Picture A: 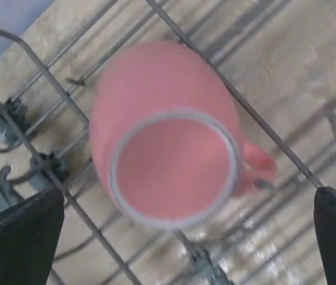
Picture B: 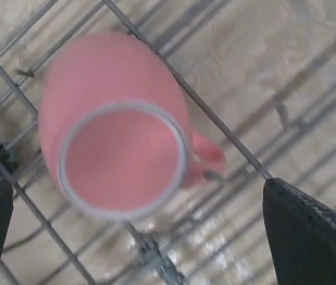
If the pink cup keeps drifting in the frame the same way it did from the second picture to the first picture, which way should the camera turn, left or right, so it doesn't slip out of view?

Right

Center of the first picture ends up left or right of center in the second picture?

Left

